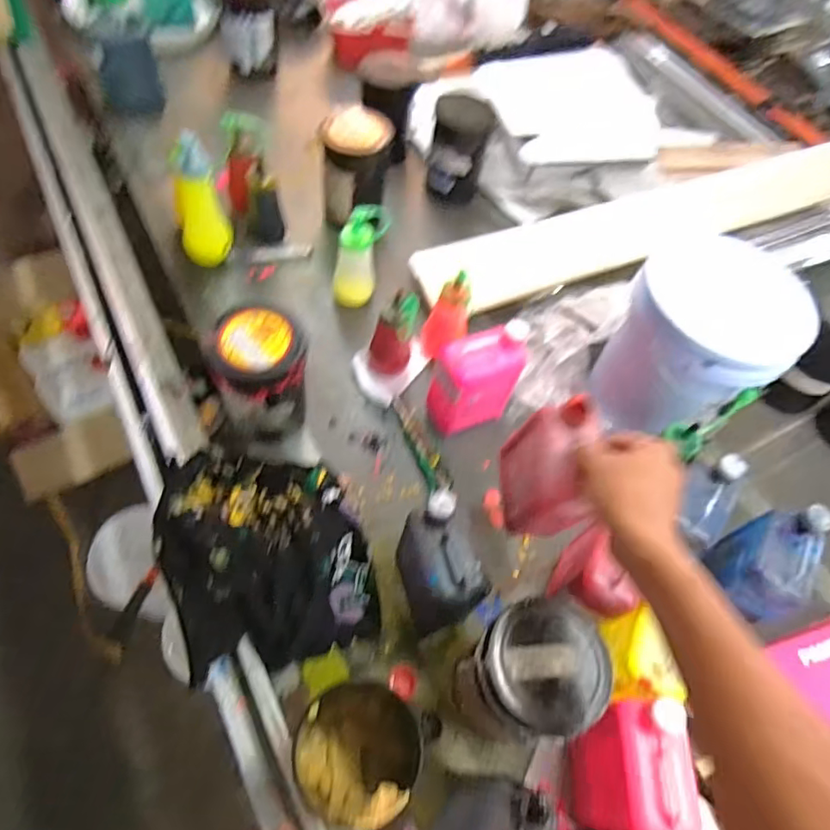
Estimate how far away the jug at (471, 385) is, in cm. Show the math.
Endpoints: (526, 322), (442, 434)
Physical size ≈ 18.5 cm
Size in pixels = √((526 - 442)² + (434 - 322)²) = 140 px
Focal length ≈ 560 px
Depth = focal length · physical size / size in pixels = 560 · 18.5 / 140 = 74.0 cm
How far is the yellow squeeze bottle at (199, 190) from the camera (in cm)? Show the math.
Endpoints: (183, 130), (213, 268)
Physical size ≈ 20.5 cm
Size in pixels = √((213 - 183)² + (268 - 130)²) = 141 px
Depth = focal length · physical size / size in pixels = 560 · 20.5 / 141 = 81.4 cm
